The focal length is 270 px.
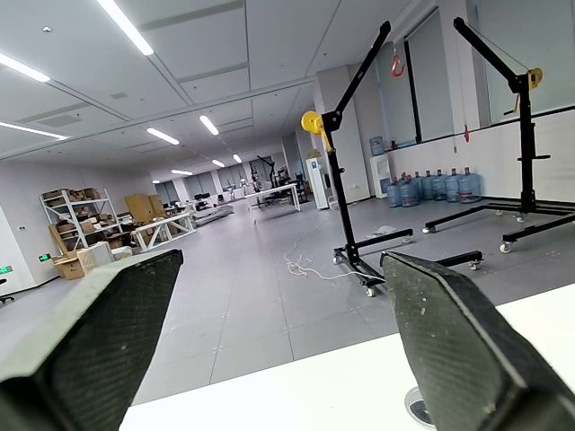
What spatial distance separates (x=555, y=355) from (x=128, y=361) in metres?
0.45

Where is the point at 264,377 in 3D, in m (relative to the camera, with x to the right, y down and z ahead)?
(-0.034, 0.212, 0.407)

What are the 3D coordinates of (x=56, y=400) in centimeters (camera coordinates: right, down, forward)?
(-4.0, 2.8, 4.6)

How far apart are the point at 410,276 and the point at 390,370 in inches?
13.51

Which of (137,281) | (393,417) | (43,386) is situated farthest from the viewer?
(393,417)

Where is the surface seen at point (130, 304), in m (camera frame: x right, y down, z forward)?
(-0.038, 0.017, 0.067)

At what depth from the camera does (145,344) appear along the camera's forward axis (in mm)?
74

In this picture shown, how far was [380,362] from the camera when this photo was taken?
1.243ft

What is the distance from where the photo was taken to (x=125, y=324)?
65 millimetres

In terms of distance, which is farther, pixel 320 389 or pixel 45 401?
pixel 320 389

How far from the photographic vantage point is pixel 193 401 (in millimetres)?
393

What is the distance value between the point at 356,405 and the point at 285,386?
0.332ft

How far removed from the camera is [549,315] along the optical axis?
1.243 feet

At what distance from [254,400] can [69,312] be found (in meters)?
0.38

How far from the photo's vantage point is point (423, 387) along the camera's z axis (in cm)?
7.2

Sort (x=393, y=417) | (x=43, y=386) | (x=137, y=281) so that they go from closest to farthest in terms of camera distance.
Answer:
(x=43, y=386) < (x=137, y=281) < (x=393, y=417)

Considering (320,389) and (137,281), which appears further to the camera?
(320,389)

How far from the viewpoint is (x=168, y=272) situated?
85 millimetres

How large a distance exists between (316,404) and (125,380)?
333 millimetres

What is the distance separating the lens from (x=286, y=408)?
13.55 inches

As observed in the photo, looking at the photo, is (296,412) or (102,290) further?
(296,412)

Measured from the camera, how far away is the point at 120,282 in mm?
64

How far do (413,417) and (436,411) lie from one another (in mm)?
290
